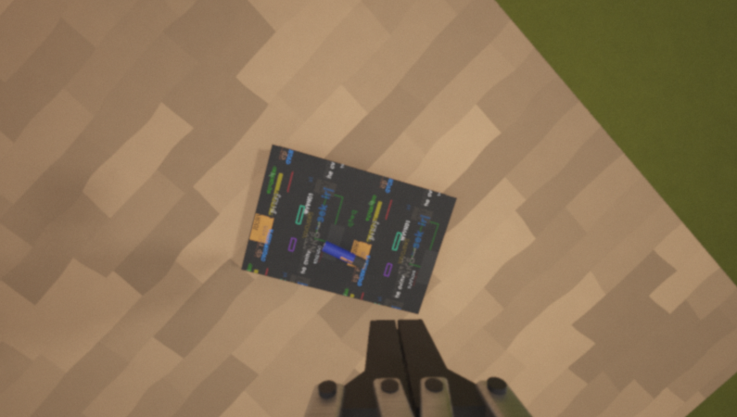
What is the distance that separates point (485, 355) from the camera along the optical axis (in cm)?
38.7

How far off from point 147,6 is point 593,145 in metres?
0.48

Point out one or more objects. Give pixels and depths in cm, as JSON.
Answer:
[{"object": "book", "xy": [349, 222], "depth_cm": 31.6}, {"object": "battery", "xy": [344, 255], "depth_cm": 31.0}]

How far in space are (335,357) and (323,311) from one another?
58 mm

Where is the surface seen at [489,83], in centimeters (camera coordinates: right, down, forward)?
(12.7, -13.1, 34.1)

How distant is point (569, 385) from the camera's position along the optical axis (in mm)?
401

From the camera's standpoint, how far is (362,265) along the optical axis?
312 millimetres

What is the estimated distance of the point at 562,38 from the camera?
1.03 m

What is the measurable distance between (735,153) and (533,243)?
1.33 metres

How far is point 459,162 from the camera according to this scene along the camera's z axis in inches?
13.80

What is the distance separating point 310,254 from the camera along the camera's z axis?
0.32 meters

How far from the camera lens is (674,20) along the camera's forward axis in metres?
1.05

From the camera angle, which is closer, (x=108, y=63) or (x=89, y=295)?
(x=108, y=63)

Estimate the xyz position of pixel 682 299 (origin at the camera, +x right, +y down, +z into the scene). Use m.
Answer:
(0.379, 0.111, 0.394)

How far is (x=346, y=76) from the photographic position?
12.97 inches

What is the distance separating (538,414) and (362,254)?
315 mm
